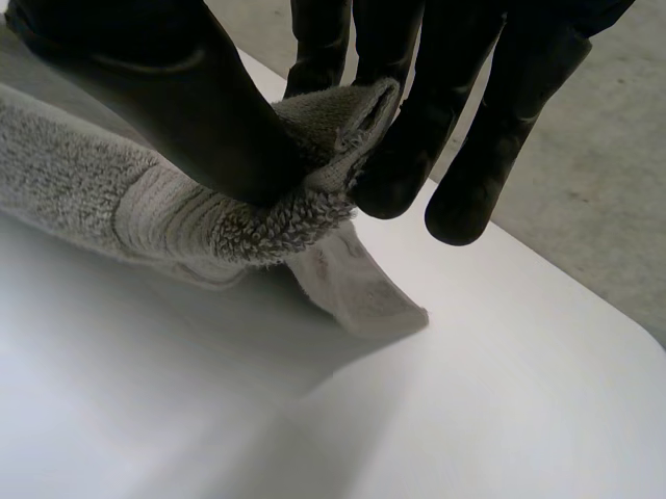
Q: does the spot at <18, 352> exceed 20 inches in distance from the camera
[A] Yes
[B] No
A: [B] No
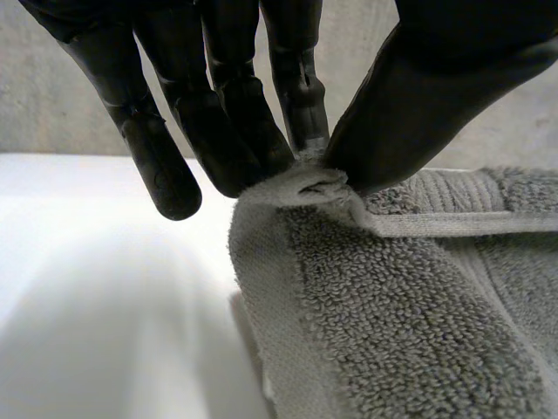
Q: does the spot at <182, 338> exceed 4 inches in distance from the camera
[A] No
[B] Yes
A: [B] Yes
